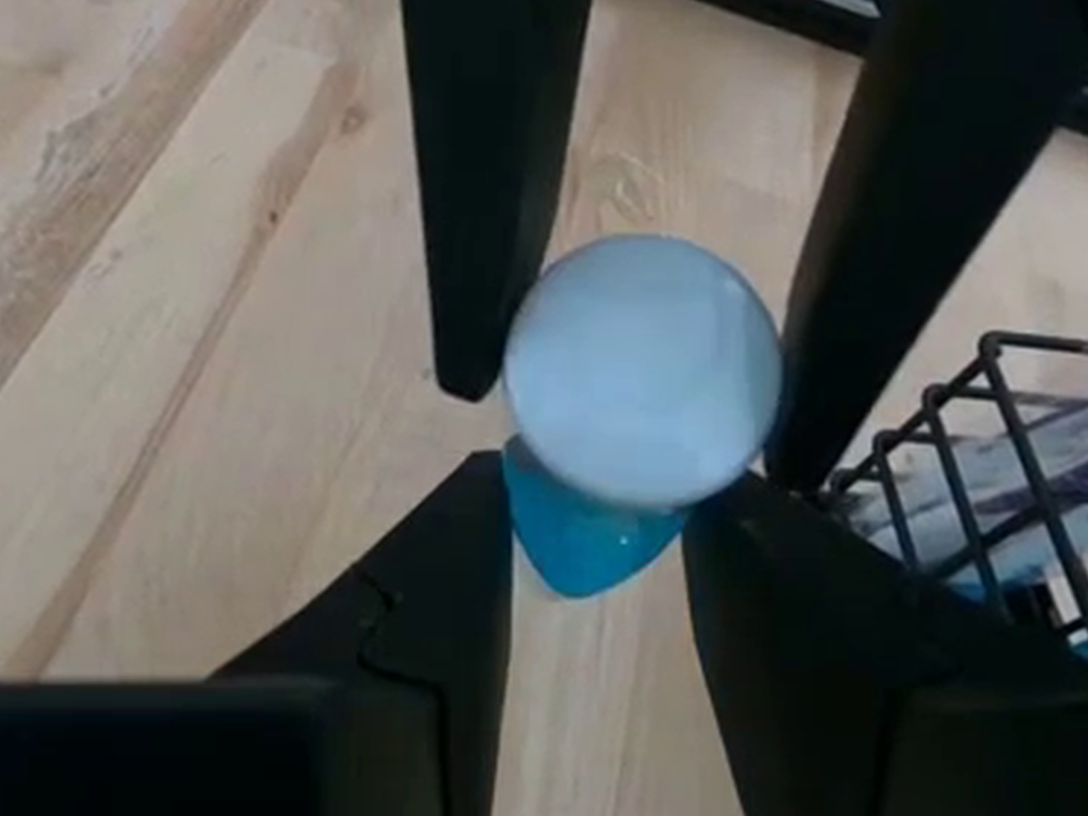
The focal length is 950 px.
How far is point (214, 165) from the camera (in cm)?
32.0
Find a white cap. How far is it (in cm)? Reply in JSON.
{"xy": [644, 361], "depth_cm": 7.2}
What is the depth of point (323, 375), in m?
0.282
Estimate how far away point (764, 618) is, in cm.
7.8
